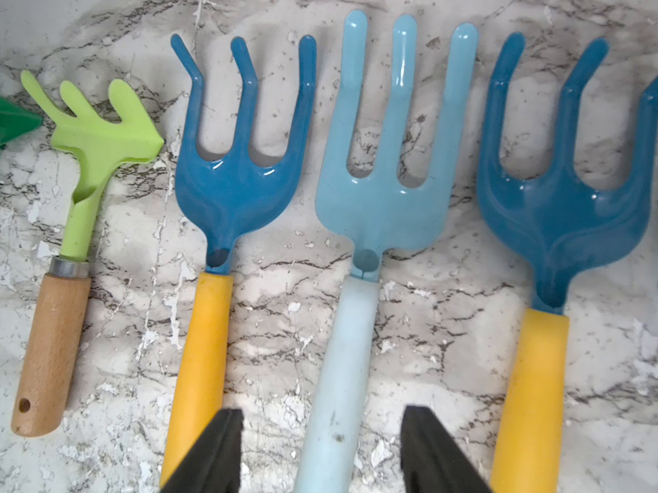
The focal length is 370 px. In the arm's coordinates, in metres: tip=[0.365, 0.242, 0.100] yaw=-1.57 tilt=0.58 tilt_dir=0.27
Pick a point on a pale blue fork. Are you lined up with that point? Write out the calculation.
Pale blue fork: pixel (387, 182)
Spot straight below the gripper: (341, 360)
Gap right in the picture ≈ 0.021 m
Gap up in the picture ≈ 0.077 m
Picture right, in the arm's axes = (cos(yaw), sin(yaw)) = (cos(-1.57), sin(-1.57)) = (0.001, -1.000)
Picture up, in the arm's axes = (-sin(yaw), cos(yaw)) = (1.000, 0.001)
Move = gap right × picture right + gap up × picture up = 0.021 × (0.001, -1.000) + 0.077 × (1.000, 0.001) = (0.077, -0.021) m
New position = tip + move = (0.365, 0.242) + (0.077, -0.021) = (0.442, 0.221) m
Length of the move = √(0.077² + (-0.021)²) = 0.080 m
Lined up (within 0.02 m)? 0.080 ≥ 0.02, so no
